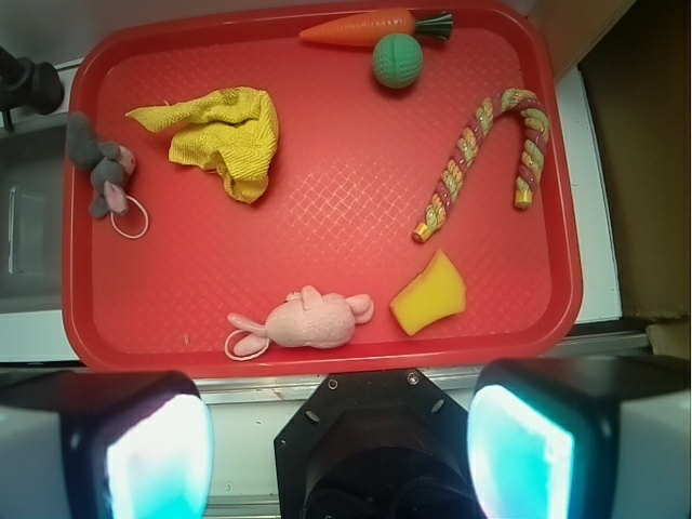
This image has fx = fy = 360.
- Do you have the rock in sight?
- No.
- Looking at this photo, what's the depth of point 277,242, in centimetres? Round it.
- Roughly 30 cm.
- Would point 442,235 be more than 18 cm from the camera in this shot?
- Yes.
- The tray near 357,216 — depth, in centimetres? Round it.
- Roughly 31 cm.
